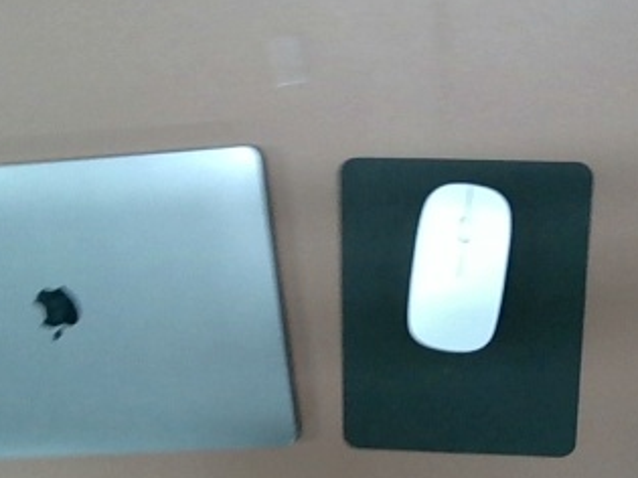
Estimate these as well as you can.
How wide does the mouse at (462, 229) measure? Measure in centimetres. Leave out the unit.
6.1
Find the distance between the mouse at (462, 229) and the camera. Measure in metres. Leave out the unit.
0.510
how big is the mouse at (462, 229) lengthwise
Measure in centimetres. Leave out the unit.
11.4
